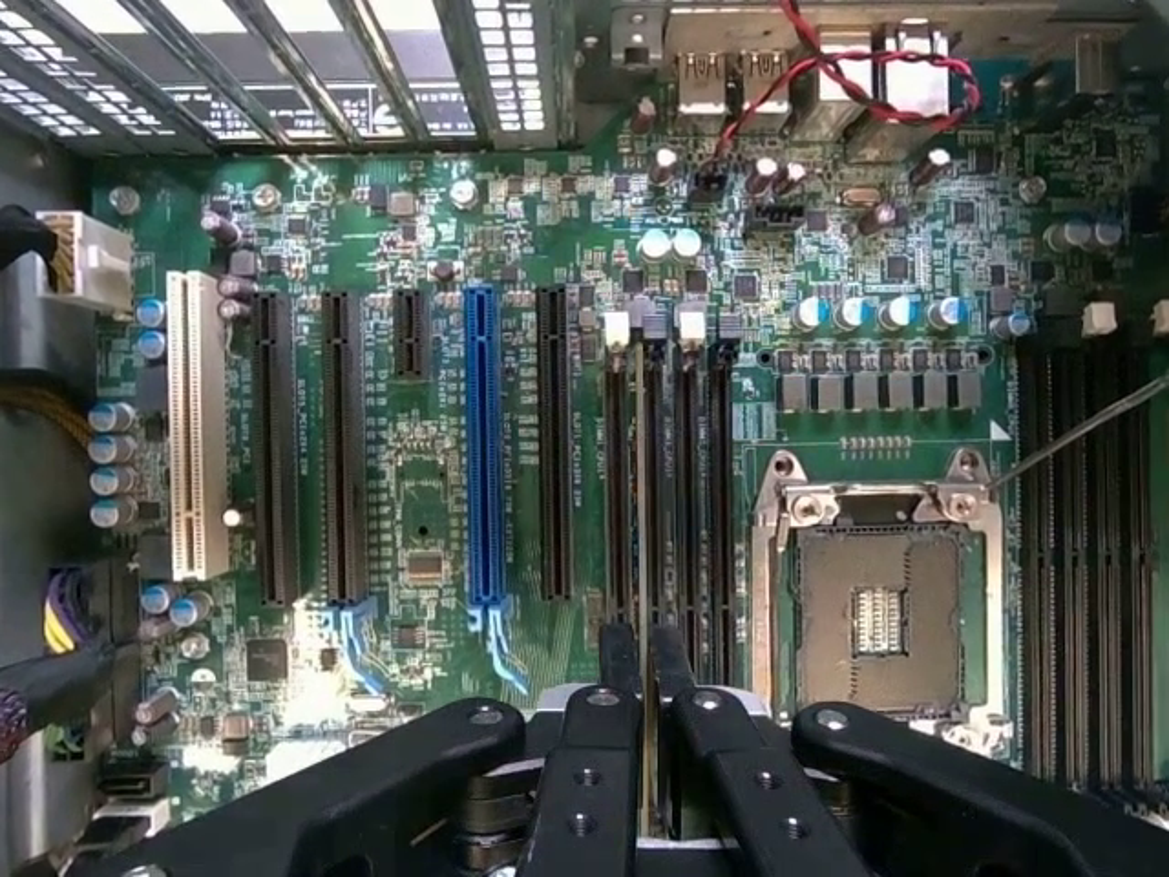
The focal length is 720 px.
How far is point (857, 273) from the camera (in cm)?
21.5
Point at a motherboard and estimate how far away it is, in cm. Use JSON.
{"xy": [421, 512], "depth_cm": 21.5}
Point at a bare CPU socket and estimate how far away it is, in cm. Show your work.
Position in the image: (875, 614)
Edge pixels: (800, 620), (958, 620)
Apparent size = 958 - 800 = 158 px
Real size ≈ 4.8 cm
Depth = focal length * real size / apparent size = 720 * 4.8 / 158 = 21.9 cm
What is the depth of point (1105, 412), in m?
0.170
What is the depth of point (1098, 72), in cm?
19.3
